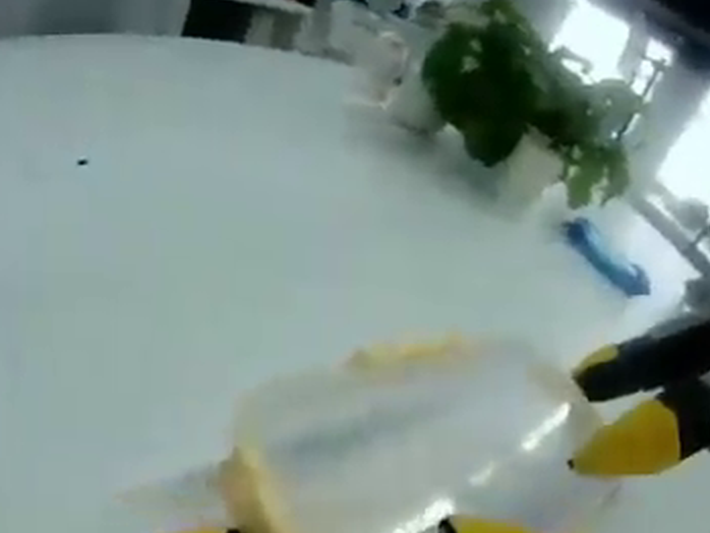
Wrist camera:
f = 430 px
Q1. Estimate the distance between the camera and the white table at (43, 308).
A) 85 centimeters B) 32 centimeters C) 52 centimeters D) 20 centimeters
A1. D) 20 centimeters

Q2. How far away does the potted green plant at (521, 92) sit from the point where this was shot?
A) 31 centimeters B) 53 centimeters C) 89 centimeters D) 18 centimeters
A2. B) 53 centimeters

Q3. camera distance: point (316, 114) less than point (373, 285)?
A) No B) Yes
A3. A) No

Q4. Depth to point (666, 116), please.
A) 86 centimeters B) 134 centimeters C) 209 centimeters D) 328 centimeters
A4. D) 328 centimeters

